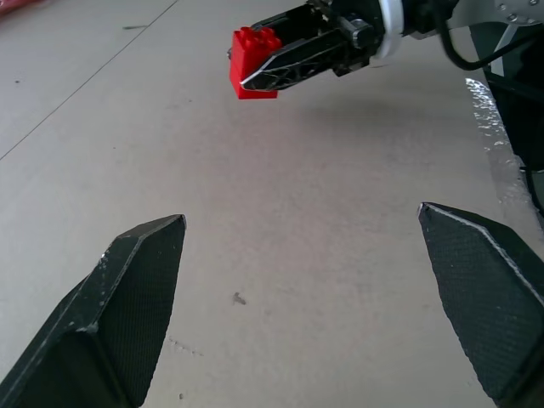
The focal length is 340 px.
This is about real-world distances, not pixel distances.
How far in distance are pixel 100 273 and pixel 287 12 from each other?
233 mm

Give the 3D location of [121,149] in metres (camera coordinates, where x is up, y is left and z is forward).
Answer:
(0.045, 0.120, 0.267)

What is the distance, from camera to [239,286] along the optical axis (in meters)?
0.19

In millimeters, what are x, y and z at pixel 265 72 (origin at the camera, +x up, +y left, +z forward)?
(86, 4, 215)

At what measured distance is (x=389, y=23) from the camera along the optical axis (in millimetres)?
216

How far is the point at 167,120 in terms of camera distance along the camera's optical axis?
0.29 meters

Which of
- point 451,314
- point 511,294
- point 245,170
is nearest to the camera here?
point 511,294

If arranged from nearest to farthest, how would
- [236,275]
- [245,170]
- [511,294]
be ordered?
[511,294]
[236,275]
[245,170]

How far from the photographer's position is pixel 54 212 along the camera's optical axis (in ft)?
0.73

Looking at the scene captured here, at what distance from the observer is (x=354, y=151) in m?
0.26

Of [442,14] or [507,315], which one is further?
[442,14]

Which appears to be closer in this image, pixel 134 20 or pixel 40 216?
pixel 40 216

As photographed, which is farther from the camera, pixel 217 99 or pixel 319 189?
pixel 217 99

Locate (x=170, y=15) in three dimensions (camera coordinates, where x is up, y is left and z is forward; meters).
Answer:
(0.257, 0.137, 0.449)

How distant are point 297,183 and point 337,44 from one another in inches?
3.76

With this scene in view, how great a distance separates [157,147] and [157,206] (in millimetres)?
65

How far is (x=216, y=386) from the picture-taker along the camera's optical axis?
15.2 cm

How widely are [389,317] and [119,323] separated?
147 mm

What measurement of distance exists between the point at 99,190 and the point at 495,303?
0.790ft

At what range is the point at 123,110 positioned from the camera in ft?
0.99

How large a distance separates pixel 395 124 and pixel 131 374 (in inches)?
10.78

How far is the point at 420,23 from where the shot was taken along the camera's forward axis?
229 millimetres

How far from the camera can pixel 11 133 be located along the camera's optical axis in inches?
11.15
